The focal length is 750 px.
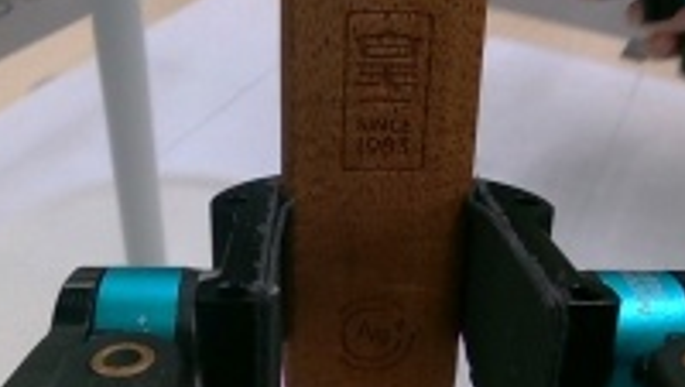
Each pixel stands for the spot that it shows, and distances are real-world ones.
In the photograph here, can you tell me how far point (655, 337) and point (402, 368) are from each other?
3.5 centimetres

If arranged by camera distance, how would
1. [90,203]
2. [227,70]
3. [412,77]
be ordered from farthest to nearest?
[227,70] → [90,203] → [412,77]

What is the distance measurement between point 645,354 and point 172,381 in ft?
0.163

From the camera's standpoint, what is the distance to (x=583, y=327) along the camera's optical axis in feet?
0.242

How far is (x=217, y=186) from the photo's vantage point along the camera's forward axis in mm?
437

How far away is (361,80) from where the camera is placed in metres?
0.095

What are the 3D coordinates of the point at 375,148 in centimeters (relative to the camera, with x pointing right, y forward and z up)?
(0.4, 9.7, 0.6)

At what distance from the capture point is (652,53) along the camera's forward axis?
47.1 centimetres

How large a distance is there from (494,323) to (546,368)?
1.5cm

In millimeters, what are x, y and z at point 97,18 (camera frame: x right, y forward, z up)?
(-91, 271, 65)

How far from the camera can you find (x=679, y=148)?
1.739ft

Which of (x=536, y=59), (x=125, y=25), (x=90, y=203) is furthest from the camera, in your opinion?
(x=536, y=59)

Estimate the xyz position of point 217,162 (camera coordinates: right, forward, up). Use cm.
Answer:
(-8.1, 47.7, 2.0)

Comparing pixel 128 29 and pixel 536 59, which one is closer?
pixel 128 29

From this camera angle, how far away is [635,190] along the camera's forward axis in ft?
1.597

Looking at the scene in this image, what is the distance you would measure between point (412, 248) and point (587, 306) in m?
0.030

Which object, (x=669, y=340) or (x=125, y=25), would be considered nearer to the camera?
(x=669, y=340)

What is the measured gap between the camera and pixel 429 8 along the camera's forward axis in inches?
3.68

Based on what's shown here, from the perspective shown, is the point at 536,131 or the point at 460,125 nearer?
the point at 460,125

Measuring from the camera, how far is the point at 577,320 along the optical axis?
74mm

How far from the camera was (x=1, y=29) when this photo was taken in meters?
2.043

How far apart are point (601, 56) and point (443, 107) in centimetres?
60.5
